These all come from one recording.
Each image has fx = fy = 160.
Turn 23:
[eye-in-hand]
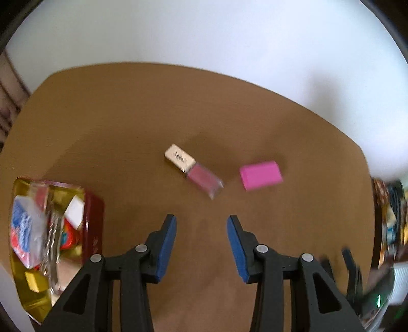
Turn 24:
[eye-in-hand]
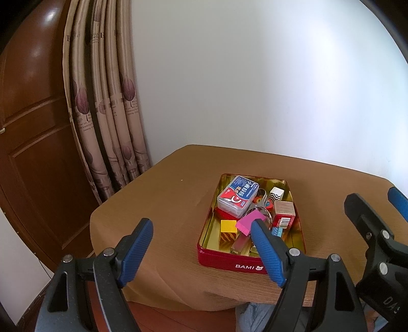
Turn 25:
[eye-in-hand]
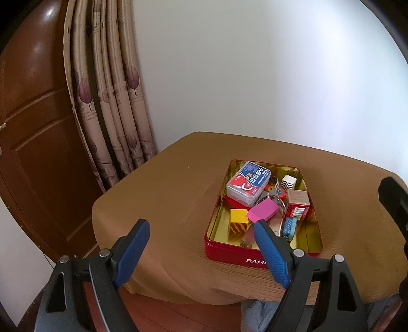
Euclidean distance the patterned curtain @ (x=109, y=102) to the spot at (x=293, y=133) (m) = 0.886
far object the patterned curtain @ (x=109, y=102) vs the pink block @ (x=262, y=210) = patterned curtain
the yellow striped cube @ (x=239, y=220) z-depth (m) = 0.244
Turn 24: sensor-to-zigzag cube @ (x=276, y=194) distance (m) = 0.355
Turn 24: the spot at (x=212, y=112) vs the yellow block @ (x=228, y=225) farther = spot at (x=212, y=112)
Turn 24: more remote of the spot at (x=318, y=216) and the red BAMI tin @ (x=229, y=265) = spot at (x=318, y=216)
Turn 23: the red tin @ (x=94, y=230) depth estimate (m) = 0.147
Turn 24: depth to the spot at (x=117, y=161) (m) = 0.795
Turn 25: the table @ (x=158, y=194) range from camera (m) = 0.382
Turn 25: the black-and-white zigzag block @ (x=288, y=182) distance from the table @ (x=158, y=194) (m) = 0.317
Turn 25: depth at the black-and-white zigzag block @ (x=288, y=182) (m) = 0.323
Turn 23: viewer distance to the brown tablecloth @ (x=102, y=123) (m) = 0.229
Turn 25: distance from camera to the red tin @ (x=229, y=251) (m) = 0.190
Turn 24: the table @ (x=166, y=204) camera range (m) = 0.402
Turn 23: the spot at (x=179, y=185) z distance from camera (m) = 0.216
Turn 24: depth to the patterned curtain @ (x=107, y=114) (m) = 0.681
